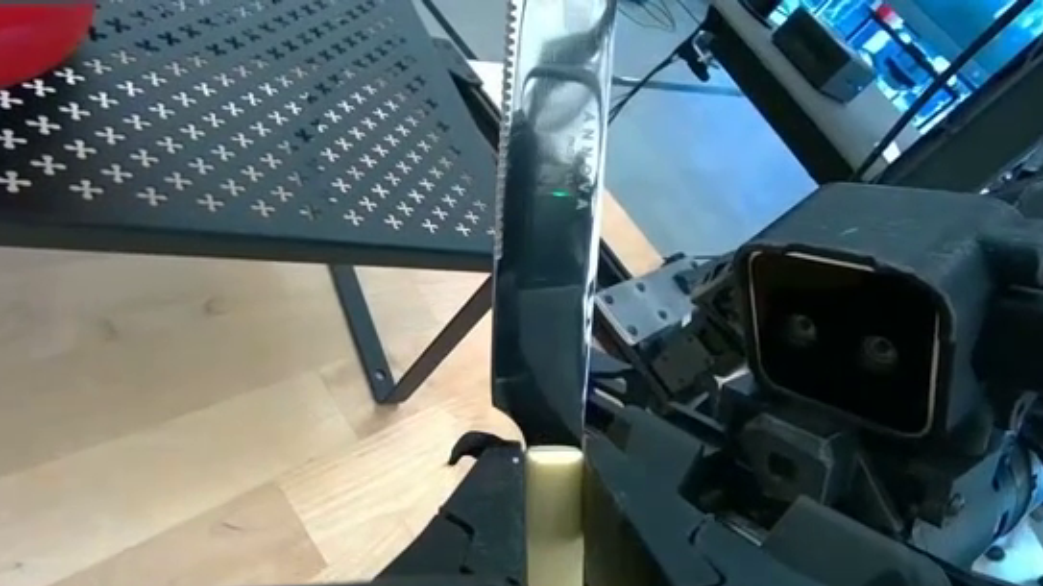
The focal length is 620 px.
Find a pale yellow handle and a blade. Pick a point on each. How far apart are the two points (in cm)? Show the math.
Pale yellow handle: at (554, 462), depth ≈ 9.3 cm
Blade: at (557, 56), depth ≈ 9.3 cm
Offset in the image plane ≈ 6.1 cm
Depth offset = 9.3 − 9.3 = 0.0 cm
Total distance = √(offset in the image plane² + depth offset²) = √(6.1² + 0.0²) = 6.1 cm
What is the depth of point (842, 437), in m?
0.149
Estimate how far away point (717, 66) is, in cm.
95.6
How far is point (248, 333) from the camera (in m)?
0.332
